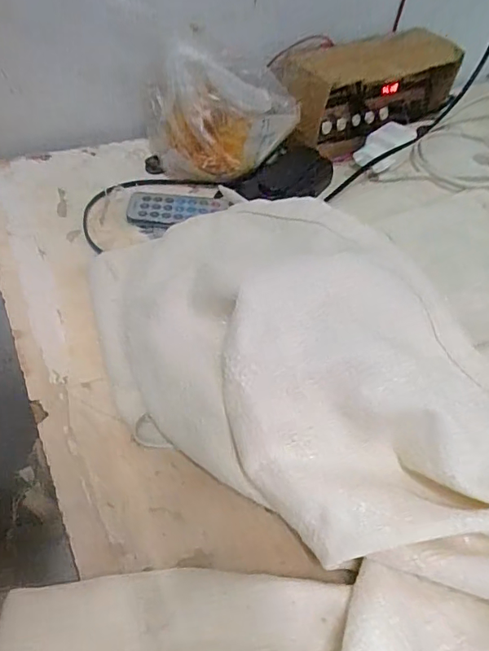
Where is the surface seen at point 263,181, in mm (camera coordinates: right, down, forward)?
(15, -126, 456)

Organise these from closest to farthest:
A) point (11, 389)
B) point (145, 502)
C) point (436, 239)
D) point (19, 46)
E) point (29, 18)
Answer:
1. point (145, 502)
2. point (29, 18)
3. point (19, 46)
4. point (436, 239)
5. point (11, 389)

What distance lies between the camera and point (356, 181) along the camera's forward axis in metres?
0.470

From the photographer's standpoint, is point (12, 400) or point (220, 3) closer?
point (220, 3)

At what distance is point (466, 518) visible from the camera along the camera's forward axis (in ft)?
0.682

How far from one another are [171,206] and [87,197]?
7.5 cm

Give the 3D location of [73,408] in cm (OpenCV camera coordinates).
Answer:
(-10.4, 5.1, 28.8)

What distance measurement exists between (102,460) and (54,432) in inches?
1.36

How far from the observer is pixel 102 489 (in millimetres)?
256

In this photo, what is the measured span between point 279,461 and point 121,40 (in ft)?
1.329

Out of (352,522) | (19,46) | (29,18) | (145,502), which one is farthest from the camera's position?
(19,46)

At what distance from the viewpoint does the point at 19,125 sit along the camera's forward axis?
45.3 cm

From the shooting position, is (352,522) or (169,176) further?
(169,176)

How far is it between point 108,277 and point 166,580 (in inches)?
8.13

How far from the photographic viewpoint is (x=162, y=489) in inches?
10.24

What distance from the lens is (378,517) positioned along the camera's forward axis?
210mm

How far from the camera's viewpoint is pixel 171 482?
0.264m

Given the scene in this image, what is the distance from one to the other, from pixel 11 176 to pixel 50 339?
7.57 inches

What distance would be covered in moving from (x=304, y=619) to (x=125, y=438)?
0.436ft

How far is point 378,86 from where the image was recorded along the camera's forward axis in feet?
1.640

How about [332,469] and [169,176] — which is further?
[169,176]

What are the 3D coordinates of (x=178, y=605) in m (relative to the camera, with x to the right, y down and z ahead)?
(-0.030, 0.128, 0.212)

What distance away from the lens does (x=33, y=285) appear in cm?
35.5
